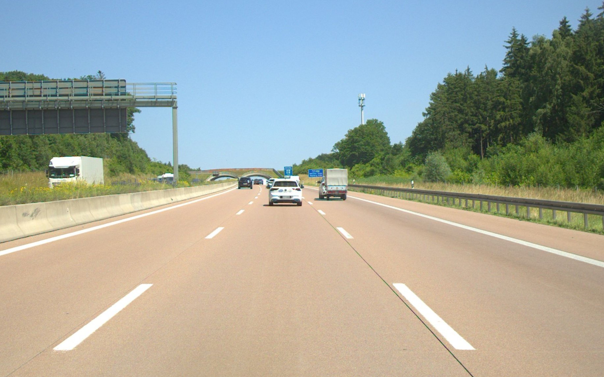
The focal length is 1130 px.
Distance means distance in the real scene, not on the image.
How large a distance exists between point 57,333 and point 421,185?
2642 inches

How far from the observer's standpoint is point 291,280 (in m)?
16.5

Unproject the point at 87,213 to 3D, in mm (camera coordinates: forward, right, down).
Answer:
(35901, -6838, 810)

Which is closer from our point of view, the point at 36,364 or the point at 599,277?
the point at 36,364

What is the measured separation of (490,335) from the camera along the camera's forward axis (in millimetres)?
10856

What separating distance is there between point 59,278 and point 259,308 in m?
4.74

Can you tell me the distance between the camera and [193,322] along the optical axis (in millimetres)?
11722

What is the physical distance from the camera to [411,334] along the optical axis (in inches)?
428

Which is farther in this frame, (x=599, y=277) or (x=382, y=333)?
(x=599, y=277)

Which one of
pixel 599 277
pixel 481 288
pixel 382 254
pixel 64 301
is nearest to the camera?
pixel 64 301

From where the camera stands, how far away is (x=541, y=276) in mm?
17224

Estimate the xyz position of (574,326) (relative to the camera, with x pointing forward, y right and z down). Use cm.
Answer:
(1150, 278, 140)

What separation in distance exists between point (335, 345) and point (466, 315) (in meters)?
2.64

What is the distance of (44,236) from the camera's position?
91.6 ft

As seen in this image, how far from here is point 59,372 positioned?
873cm

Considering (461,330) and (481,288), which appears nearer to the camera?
(461,330)

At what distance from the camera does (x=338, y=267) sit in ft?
61.7

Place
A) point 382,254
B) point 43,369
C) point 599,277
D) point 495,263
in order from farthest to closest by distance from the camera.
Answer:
point 382,254 > point 495,263 > point 599,277 > point 43,369

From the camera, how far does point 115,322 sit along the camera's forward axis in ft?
38.3

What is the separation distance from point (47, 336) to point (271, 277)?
21.3 feet

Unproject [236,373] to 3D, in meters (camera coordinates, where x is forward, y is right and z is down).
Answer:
(8.69, -0.50, 1.42)

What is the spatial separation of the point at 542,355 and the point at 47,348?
4338mm

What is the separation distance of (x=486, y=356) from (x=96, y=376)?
334cm
